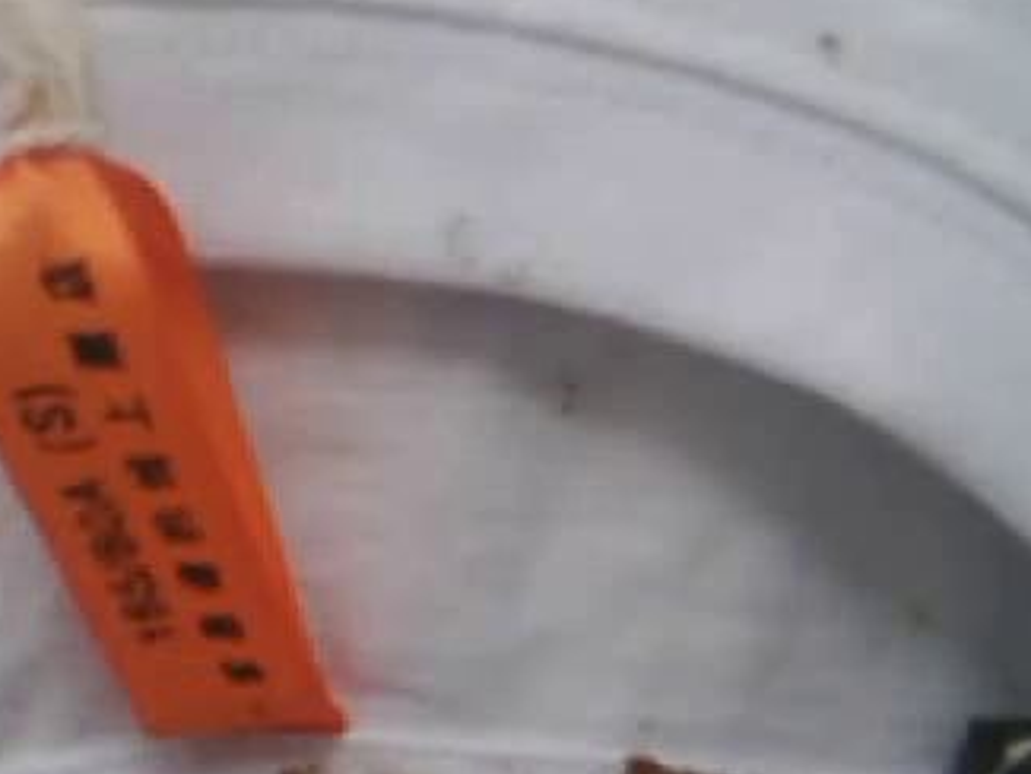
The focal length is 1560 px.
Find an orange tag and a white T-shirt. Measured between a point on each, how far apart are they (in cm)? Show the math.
Orange tag: at (74, 325), depth ~ 9.3 cm
White T-shirt: at (753, 169), depth ~ 10.4 cm
Gap in the image plane ~ 4.5 cm
Depth gap = 10.4 - 9.3 = 1.1 cm
Total distance = sqrt(gap in the image plane**2 + depth gap**2) = sqrt(4.5**2 + 1.1**2) = 4.6 cm
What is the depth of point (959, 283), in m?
0.105
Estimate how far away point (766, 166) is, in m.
0.104
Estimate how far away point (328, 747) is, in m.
0.117
